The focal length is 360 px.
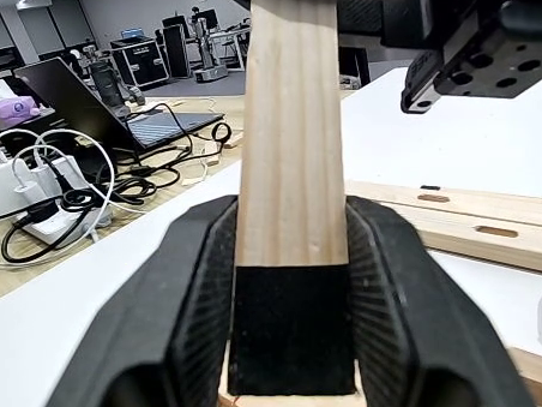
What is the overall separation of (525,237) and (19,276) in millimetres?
581

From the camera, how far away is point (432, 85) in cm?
15.1

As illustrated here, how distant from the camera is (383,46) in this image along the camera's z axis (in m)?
0.16

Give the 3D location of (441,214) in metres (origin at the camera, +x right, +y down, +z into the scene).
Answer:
(0.165, 0.010, 0.340)

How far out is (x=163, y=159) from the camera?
79.1 cm

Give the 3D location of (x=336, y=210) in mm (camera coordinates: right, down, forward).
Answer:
(17, 2, 94)

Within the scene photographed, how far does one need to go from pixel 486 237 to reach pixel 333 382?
10.32 inches

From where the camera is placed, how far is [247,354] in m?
0.09

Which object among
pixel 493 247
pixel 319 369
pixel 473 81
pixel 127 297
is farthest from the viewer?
pixel 493 247

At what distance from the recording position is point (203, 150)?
0.80 m

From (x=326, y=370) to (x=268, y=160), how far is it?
0.06 meters

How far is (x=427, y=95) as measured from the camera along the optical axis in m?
0.16

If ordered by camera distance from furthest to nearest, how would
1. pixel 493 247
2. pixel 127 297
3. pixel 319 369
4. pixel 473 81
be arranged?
pixel 493 247, pixel 473 81, pixel 319 369, pixel 127 297

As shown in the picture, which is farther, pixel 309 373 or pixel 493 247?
pixel 493 247

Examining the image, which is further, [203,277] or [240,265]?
[240,265]

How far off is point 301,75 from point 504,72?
82mm

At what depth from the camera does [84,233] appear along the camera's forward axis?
545mm

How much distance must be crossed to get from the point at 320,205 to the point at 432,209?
0.980 feet

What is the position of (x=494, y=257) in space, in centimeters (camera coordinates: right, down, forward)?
(17.7, 4.3, 27.8)

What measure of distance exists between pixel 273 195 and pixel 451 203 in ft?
1.04

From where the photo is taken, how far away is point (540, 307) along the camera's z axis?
23.9 cm

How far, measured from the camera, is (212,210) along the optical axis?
8.6 cm

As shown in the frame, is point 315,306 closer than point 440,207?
Yes
